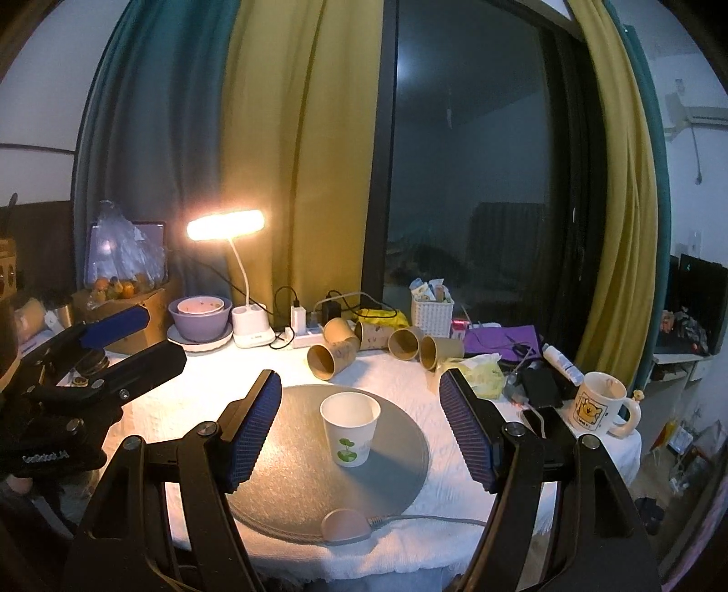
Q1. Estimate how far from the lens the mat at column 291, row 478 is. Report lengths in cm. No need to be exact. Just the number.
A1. 29

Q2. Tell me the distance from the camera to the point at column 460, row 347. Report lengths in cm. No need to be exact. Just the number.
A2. 58

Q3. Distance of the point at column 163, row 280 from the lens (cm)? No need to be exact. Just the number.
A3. 59

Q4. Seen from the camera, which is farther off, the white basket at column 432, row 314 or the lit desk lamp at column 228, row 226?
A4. white basket

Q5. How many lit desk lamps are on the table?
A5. There is one lit desk lamp on the table.

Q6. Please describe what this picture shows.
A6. The picture shows black robotic grippers in front of a cluttered table by a curtained window, with a paper cup on a round grey surface, several brown cardboard tubes, a glowing lamp and a mug with a cartoon design.

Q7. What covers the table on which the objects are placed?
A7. The table is covered with a white cloth.

